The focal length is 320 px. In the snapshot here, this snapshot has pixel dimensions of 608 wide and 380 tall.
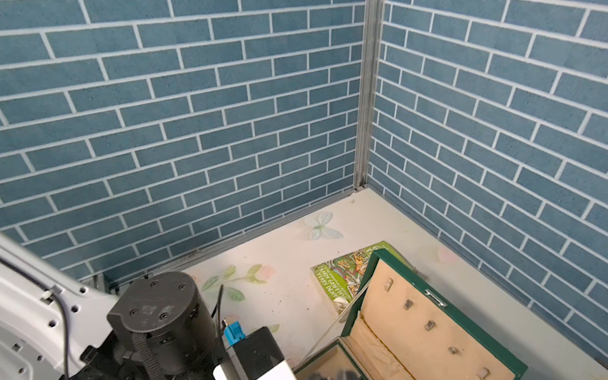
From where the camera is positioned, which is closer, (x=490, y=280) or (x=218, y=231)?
(x=490, y=280)

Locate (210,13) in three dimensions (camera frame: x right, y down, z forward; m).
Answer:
(-0.168, -0.299, 0.607)

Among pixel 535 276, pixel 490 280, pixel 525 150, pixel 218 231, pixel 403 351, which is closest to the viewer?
pixel 403 351

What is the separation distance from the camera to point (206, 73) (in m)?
0.653

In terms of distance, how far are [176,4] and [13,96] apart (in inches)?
11.09

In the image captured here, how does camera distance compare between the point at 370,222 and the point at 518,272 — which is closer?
the point at 518,272

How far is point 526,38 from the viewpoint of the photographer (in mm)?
528

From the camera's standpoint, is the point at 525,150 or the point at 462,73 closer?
the point at 525,150

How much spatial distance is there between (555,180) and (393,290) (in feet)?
1.184

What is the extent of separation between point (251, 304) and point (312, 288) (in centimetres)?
13.3

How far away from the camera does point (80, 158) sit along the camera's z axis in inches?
23.83

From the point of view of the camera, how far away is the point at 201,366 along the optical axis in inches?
10.63

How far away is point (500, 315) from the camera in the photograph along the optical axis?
2.067 ft

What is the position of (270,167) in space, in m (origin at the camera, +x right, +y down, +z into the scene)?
(-0.082, -0.051, 0.849)

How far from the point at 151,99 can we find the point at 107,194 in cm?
19.9

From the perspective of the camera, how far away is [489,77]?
1.959ft

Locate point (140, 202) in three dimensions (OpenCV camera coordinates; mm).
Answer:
(-344, 26, 702)

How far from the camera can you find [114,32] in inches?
21.54

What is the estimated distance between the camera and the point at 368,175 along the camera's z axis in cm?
100.7

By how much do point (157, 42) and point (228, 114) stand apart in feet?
0.597

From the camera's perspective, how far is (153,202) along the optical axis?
2.358 ft

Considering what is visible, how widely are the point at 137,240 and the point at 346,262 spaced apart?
18.65 inches

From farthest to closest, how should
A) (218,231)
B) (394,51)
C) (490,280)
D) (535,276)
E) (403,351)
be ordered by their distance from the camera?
1. (218,231)
2. (394,51)
3. (490,280)
4. (535,276)
5. (403,351)
